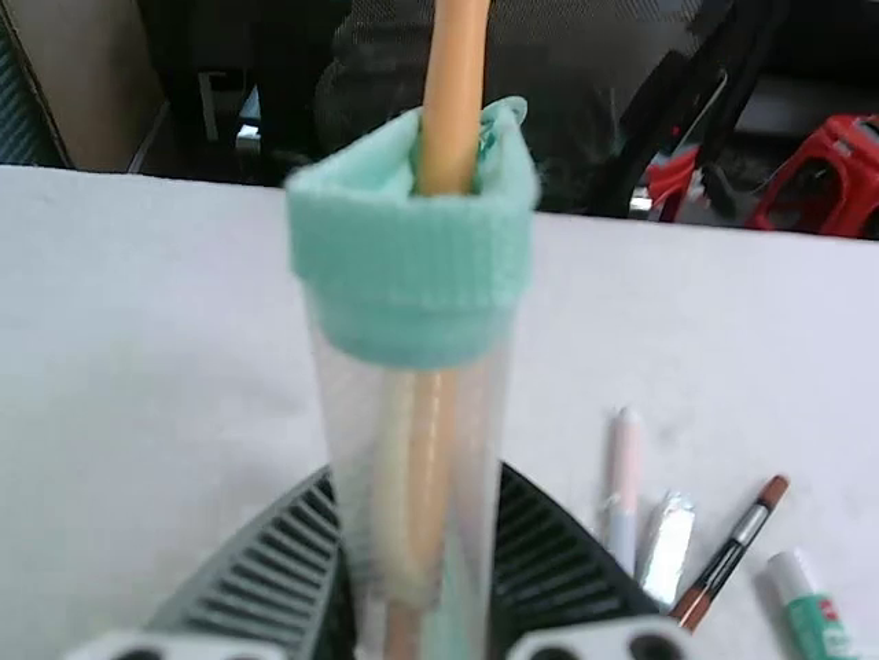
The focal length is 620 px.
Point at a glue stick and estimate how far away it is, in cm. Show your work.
Position in the image: (811, 605)
Edges: (789, 619), (831, 600)
Size in the image = √((831 - 789)² + (619 - 600)²) = 46 px
Actual size ≈ 2.0 cm
Distance from the camera = focal length × actual size / size in the image = 620 × 2.0 / 46 = 27.0 cm
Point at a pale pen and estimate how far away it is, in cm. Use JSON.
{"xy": [625, 469], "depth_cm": 32.1}
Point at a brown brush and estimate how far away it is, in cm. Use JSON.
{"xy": [735, 543], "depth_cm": 29.4}
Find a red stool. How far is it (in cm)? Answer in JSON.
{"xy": [824, 171], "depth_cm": 126.7}
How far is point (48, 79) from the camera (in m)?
0.98
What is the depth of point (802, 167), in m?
1.31
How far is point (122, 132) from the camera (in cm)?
120.4
